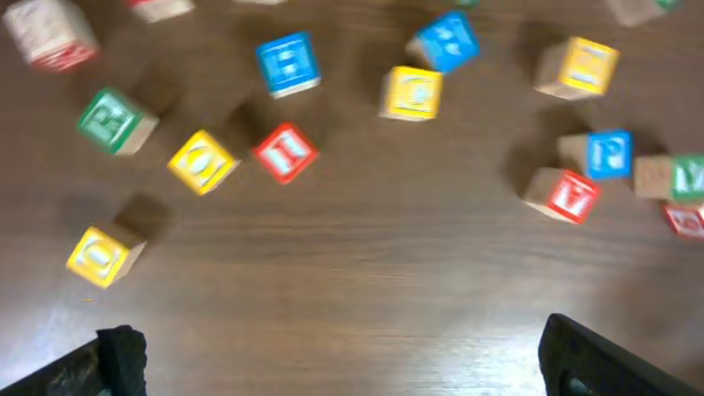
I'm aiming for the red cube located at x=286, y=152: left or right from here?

I'd say left.

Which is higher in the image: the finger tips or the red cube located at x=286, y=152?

The red cube located at x=286, y=152 is higher in the image.

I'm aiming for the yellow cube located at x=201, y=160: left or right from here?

I'd say left.

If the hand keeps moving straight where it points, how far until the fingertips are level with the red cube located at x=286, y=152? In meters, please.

Roughly 0.166 m ahead of the tips.

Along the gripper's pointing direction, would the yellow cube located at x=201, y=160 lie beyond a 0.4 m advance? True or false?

false

